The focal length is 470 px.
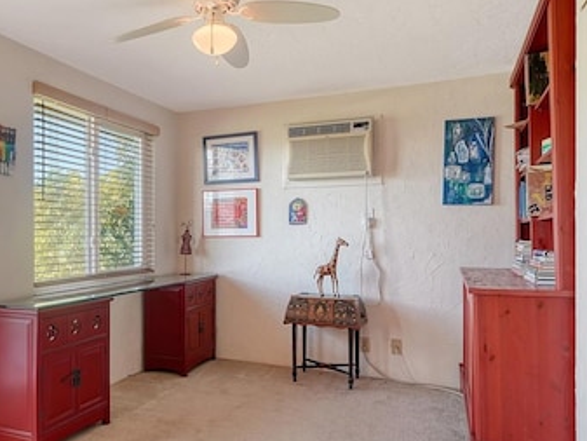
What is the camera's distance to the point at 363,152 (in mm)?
3883

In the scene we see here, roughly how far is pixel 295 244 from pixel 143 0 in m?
2.40

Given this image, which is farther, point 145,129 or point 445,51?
point 145,129

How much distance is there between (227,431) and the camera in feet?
8.83

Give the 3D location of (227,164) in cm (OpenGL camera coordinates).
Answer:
(-63, 51, -425)

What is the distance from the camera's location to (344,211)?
399 centimetres

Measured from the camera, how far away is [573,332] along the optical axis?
2148 mm

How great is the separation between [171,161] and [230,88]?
101 cm

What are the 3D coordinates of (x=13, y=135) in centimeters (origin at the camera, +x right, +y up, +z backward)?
(-163, 50, -249)

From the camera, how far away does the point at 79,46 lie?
2.67 metres

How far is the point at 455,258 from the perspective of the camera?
376cm

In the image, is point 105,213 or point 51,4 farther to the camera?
point 105,213

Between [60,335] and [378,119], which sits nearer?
[60,335]

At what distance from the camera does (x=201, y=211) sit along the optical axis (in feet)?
14.2

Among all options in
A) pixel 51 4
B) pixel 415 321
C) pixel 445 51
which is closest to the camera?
pixel 51 4

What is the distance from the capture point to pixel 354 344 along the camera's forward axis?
386 centimetres

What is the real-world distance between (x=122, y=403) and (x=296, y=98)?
9.08 ft

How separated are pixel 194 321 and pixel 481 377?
2313mm

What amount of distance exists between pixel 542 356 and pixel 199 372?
8.23ft

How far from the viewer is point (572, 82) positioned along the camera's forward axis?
2.19 m

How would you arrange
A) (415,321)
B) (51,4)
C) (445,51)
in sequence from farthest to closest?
(415,321) > (445,51) > (51,4)

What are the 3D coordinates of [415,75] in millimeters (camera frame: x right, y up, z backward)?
(836, 1044, -3652)

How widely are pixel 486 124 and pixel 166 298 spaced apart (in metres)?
2.73
